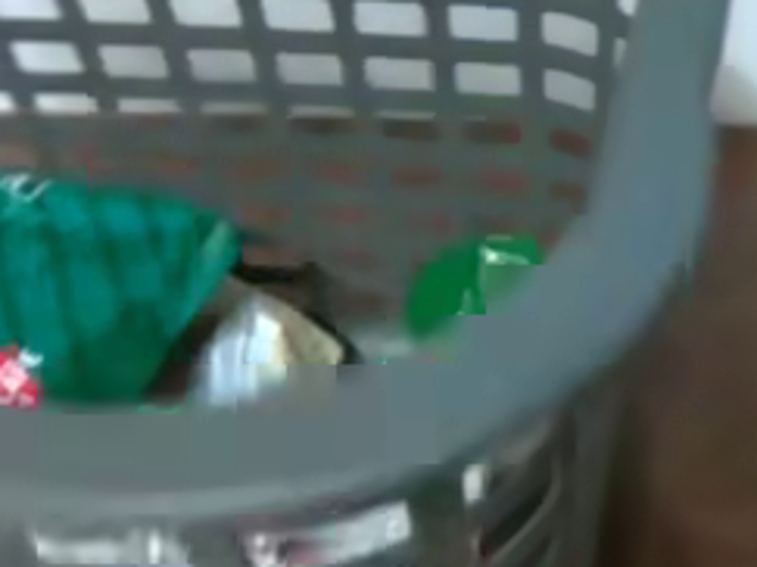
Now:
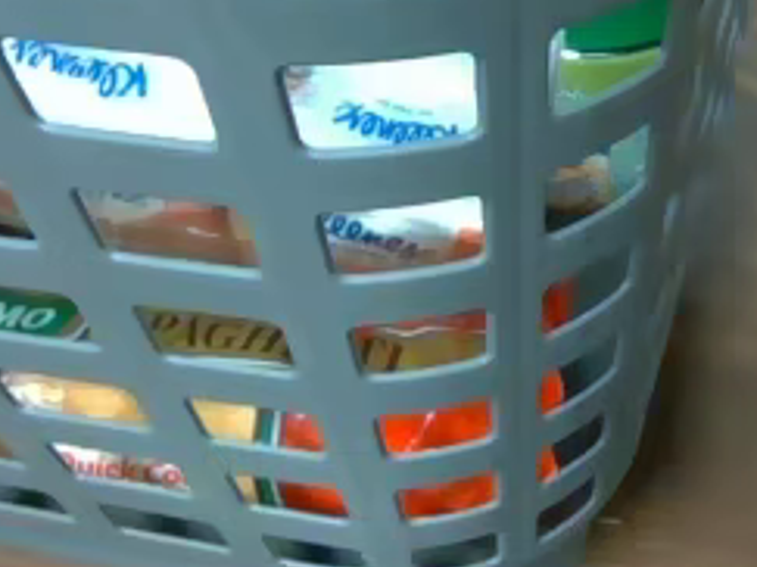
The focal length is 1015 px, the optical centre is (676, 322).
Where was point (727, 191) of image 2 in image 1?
[632, 417]
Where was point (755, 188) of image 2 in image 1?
[654, 411]
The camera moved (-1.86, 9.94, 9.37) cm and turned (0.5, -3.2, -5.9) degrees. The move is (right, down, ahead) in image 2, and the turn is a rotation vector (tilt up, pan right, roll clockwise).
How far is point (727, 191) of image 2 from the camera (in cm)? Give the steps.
In image 1: (632, 417)
Lens distortion: small
Corrected for the turn = (632, 417) rotated by (-0.5, 3.2, 5.9) degrees = (679, 424)
Parallax in y = 424 - 191 = 233 px
Pixels from centre = 424 - 322 = 102 px
Depth = (focal length * move down - pixels from centre * move ahead) / parallax = (1015 * 9.94 - 102 * 9.37) / 233 = (10089.1 - 955.74) / 233 = 9133.36 / 233 = 39.2 cm
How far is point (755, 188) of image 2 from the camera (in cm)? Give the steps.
In image 1: (654, 411)
Lens distortion: small
Corrected for the turn = (654, 411) rotated by (-0.5, 3.2, 5.9) degrees = (701, 420)
Parallax in y = 420 - 188 = 232 px
Pixels from centre = 420 - 322 = 98 px
Depth = (focal length * move down - pixels from centre * move ahead) / parallax = (1015 * 9.94 - 98 * 9.37) / 232 = (10089.1 - 918.26) / 232 = 9170.84 / 232 = 39.5 cm
